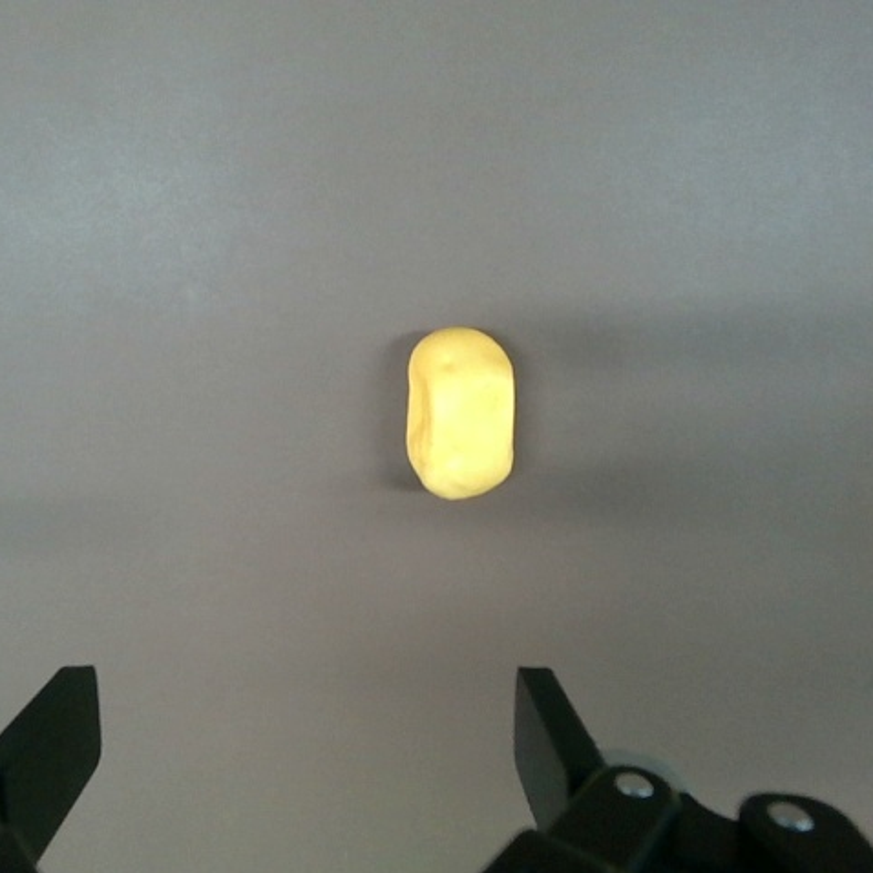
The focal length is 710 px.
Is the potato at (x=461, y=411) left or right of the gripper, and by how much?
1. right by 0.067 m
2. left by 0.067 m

1. right by 0.067 m

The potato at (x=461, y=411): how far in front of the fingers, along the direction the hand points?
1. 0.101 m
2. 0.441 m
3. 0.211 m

3. 0.211 m

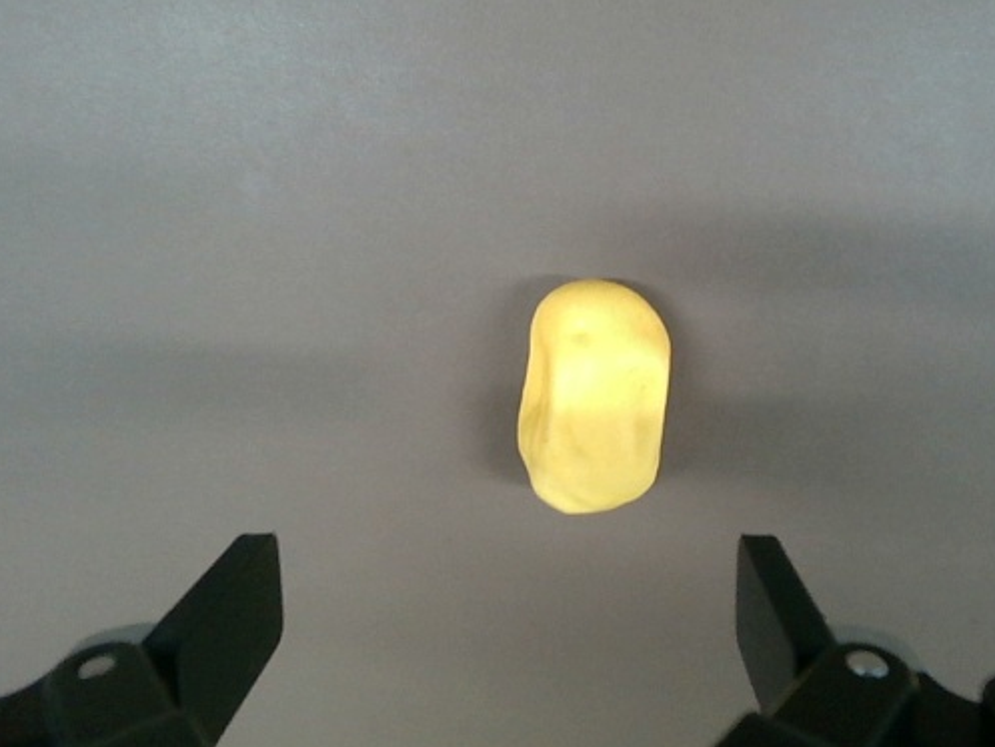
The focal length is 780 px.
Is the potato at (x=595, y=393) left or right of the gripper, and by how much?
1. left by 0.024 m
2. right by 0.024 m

2. right by 0.024 m

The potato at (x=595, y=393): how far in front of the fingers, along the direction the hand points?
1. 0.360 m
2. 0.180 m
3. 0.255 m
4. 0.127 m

4. 0.127 m

